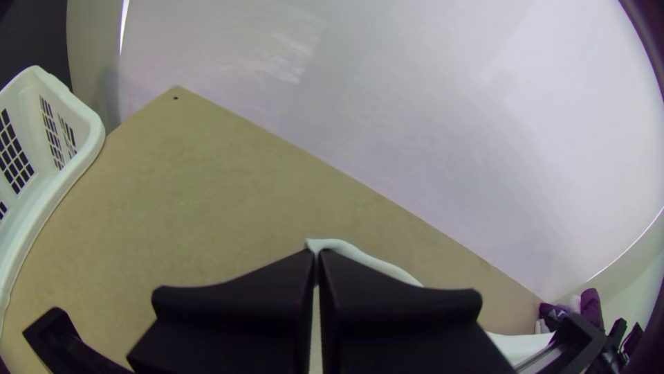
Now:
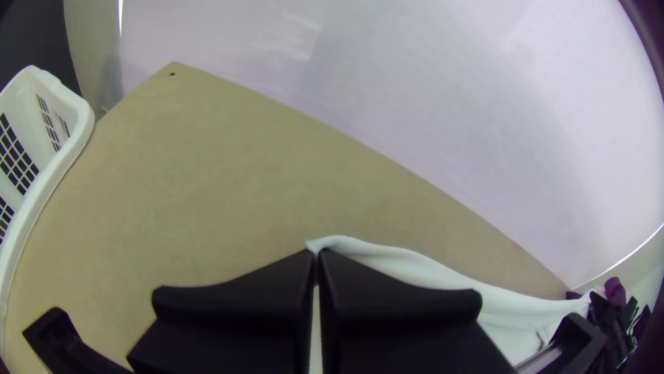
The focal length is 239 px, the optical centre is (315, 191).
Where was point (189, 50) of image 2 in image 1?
[187, 72]
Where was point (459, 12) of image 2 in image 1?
[433, 52]
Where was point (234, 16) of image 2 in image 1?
[231, 45]
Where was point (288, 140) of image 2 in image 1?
[277, 166]
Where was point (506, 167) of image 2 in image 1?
[475, 191]
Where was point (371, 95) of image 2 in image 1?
[350, 126]
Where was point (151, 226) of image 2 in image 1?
[159, 232]
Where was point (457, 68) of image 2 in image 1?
[429, 103]
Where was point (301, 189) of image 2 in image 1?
[287, 208]
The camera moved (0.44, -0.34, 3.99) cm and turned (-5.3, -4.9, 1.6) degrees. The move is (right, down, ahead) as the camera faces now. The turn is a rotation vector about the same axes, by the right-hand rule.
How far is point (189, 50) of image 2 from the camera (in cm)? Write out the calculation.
Match in image 1: (187, 72)
Lens distortion: too large to triangulate
Depth: about 35.8 cm
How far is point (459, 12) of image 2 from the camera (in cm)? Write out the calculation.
Match in image 1: (433, 52)
Lens distortion: too large to triangulate
Depth: about 19.5 cm
